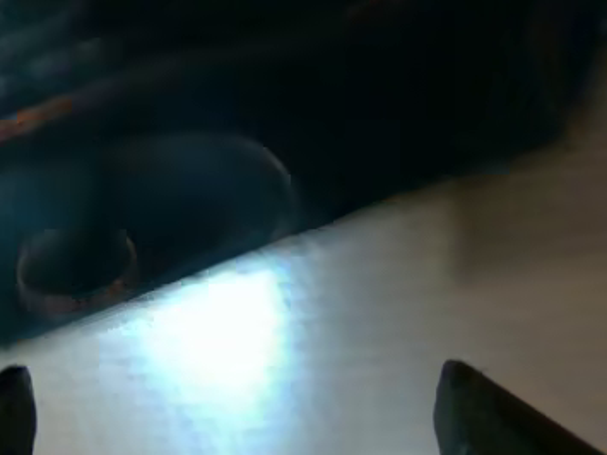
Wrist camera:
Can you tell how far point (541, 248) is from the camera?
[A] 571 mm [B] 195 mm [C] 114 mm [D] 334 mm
C
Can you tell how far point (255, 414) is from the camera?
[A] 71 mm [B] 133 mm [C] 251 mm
B
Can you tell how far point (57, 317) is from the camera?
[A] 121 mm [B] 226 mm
A
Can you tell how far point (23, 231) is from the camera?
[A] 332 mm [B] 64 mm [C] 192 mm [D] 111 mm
D
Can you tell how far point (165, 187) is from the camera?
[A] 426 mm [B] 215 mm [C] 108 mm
C
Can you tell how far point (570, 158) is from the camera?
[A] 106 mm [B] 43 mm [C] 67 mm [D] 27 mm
A
